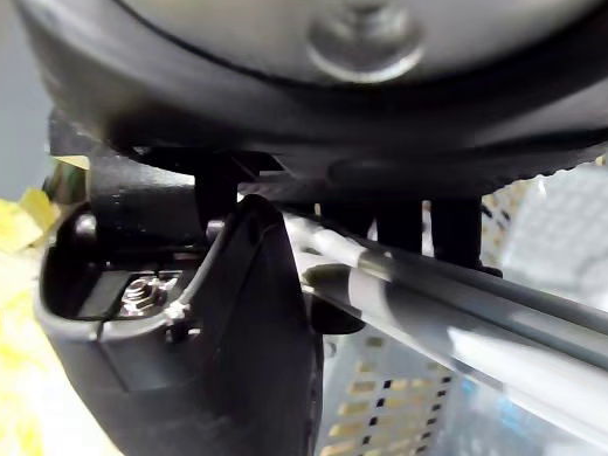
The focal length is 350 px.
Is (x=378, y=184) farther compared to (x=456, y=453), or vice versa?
(x=456, y=453)

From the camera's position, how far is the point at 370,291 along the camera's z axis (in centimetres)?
9.1

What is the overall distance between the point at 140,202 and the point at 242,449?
5.2cm

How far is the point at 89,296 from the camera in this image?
66 mm

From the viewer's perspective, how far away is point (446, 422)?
0.289 meters

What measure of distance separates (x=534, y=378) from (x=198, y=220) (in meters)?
0.072

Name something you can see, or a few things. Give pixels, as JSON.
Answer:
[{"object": "basket handle", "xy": [537, 330]}]

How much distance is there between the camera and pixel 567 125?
0.053 m

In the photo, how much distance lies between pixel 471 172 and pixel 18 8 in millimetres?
76

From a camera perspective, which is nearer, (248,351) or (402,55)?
(402,55)

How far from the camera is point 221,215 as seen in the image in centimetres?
7.3

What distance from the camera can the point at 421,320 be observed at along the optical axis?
81 millimetres

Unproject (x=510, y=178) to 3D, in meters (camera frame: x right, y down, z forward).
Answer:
(0.044, -0.011, 0.073)

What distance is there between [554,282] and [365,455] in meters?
0.199

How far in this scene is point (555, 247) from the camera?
27.3 cm

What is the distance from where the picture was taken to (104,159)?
0.069 m

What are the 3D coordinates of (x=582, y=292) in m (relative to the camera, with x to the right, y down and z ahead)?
(0.217, 0.050, 0.255)
